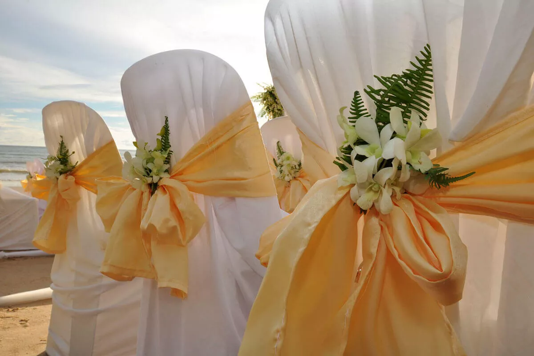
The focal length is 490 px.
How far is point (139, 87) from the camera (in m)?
1.327
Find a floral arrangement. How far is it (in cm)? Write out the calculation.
Location: (391, 140)
Edge pixels: (364, 212), (426, 46)
Span in pixels = sqrt((426 - 364)**2 + (212 - 46)**2) = 177 px
Actual span ~ 25.2 cm
Distance = focal length * actual span / span in pixels = 490 * 25.2 / 177 = 69.8 cm
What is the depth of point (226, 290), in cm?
128.0
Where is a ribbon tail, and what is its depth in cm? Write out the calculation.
Location: (123, 235)
Edge pixels: (111, 182), (131, 279)
Span in pixels = sqrt((131 - 111)**2 + (279 - 182)**2) = 99 px
Actual span ~ 25.4 cm
Distance = focal length * actual span / span in pixels = 490 * 25.4 / 99 = 125.7 cm
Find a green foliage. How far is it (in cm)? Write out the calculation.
Location: (405, 99)
Edge pixels: (388, 166), (426, 44)
Span in pixels = sqrt((426 - 388)**2 + (166 - 44)**2) = 128 px
Actual span ~ 18.5 cm
Distance = focal length * actual span / span in pixels = 490 * 18.5 / 128 = 70.8 cm
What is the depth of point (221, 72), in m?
1.284
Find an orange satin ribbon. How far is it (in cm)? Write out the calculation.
Location: (175, 204)
Edge pixels: (103, 273), (258, 131)
Span in pixels = sqrt((258 - 103)**2 + (273 - 131)**2) = 210 px
Actual span ~ 54.1 cm
Distance = focal length * actual span / span in pixels = 490 * 54.1 / 210 = 126.2 cm
